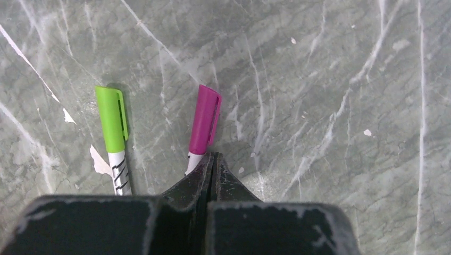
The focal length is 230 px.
What would a ruler say the green cap is, lengthwise? In cm, please. Return JSON. -> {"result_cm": 4.0}
Compute the norm of the vector from the green cap located at (x=110, y=98) to the magenta-capped pen located at (x=209, y=96). In cm, please. Return JSON. -> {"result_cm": 5.9}
